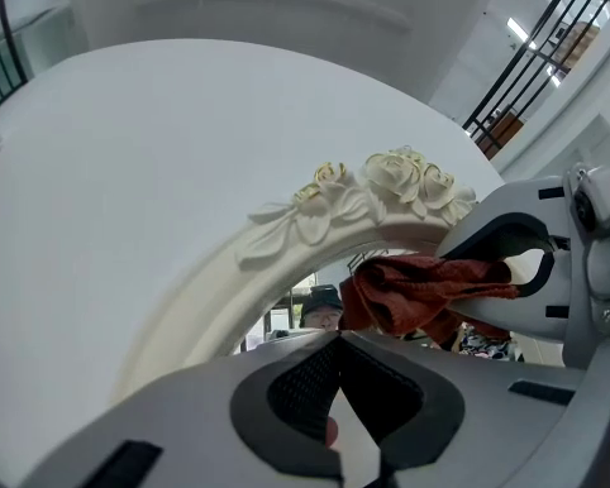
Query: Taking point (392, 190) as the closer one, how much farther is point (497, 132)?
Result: 127.4 cm
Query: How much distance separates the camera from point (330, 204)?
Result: 13.5 cm
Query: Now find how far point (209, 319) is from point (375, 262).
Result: 11.1 cm
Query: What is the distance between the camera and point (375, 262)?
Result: 12.9 cm
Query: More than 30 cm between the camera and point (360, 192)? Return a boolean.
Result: false
